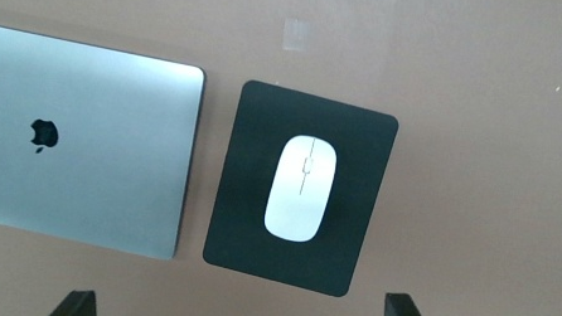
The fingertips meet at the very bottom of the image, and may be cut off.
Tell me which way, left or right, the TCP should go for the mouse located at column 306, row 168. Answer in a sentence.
To line up with the mouse located at column 306, row 168, the gripper must shift right.
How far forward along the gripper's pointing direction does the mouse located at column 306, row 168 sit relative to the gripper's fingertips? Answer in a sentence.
Along the tool axis, the mouse located at column 306, row 168 sits beyond the tool tip by 13.4 in.
